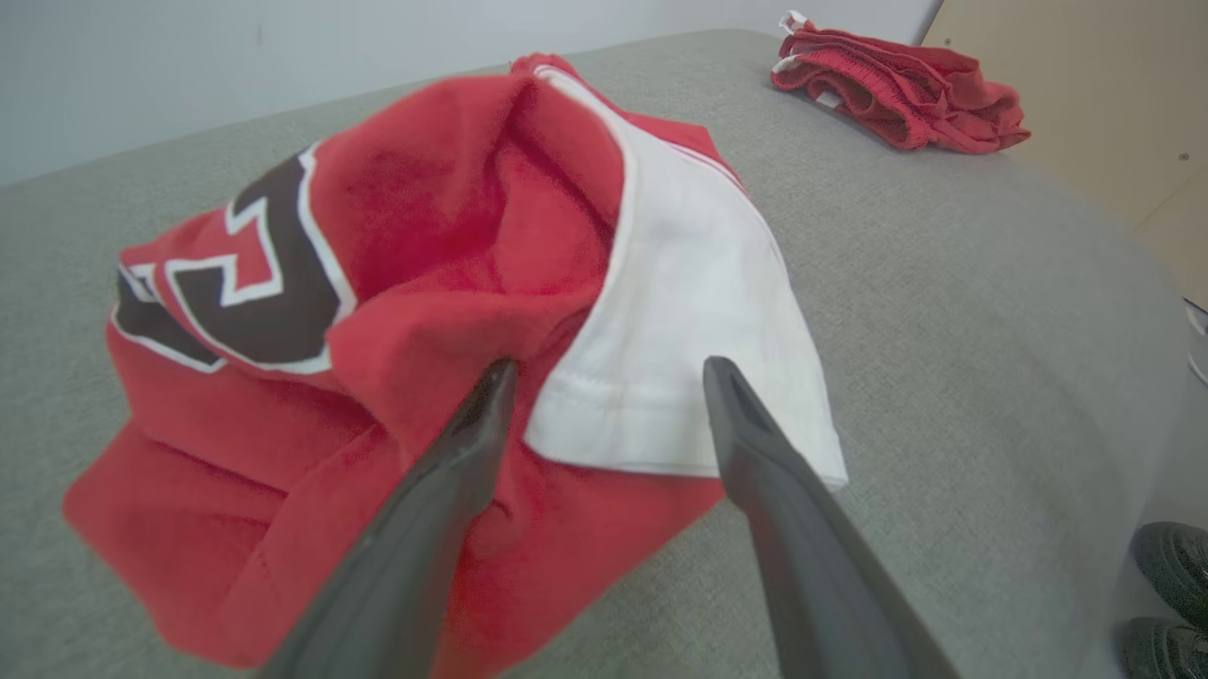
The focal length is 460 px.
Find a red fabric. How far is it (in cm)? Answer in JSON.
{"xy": [916, 92], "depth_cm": 30.3}
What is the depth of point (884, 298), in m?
0.226
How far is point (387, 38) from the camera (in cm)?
43.4
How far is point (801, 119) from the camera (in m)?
0.329
